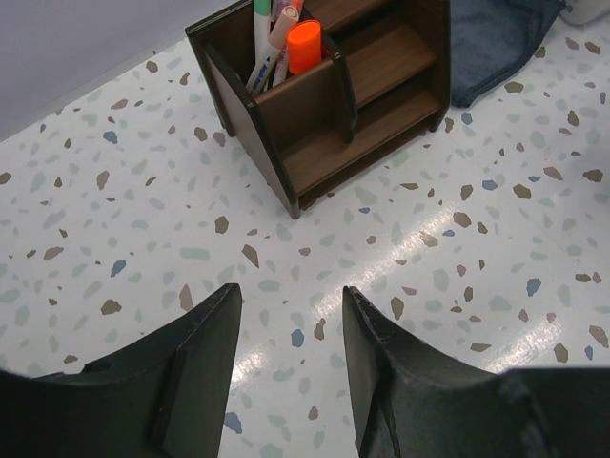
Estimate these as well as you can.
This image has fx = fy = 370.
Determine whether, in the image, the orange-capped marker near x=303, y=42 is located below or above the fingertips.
above
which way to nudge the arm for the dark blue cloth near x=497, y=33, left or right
right
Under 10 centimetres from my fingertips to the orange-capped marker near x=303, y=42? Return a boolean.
false
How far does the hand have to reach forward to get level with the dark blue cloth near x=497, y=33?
about 37.7 centimetres
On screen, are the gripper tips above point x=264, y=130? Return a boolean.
false
